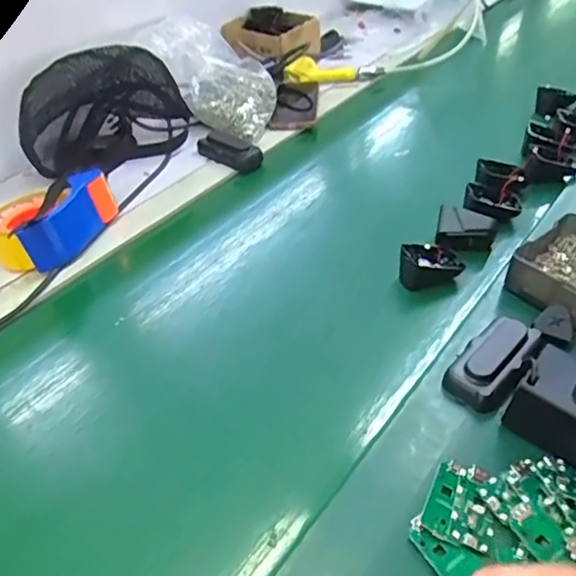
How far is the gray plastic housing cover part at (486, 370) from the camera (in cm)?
51.6
